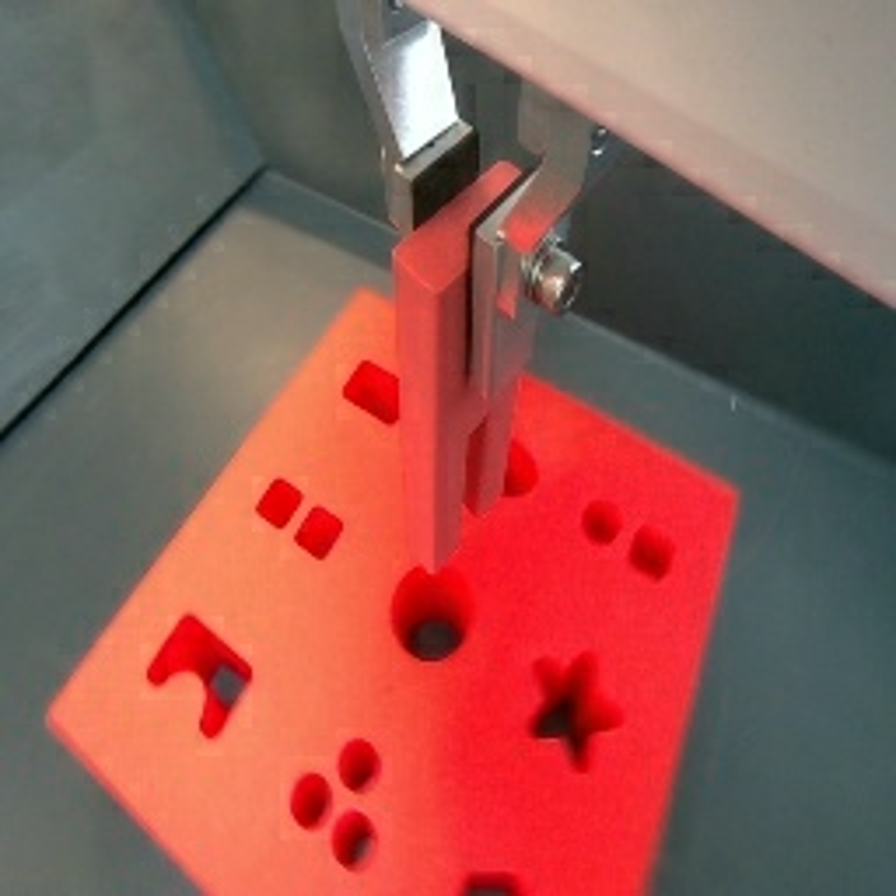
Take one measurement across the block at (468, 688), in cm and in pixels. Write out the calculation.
Actual size ≈ 23.1 cm
Edge pixels: (180, 528), (666, 798)
Size in the image = √((666 − 180)² + (798 − 528)²) = 556 px
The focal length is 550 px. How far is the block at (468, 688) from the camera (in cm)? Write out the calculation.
Depth = focal length × actual size ÷ size in the image = 550 × 23.1 ÷ 556 = 22.9 cm
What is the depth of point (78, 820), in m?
0.25
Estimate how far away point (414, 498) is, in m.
0.17
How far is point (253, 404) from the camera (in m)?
0.36
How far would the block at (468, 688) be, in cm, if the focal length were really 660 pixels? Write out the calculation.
Depth = focal length × actual size ÷ size in the image = 660 × 23.1 ÷ 556 = 27.4 cm
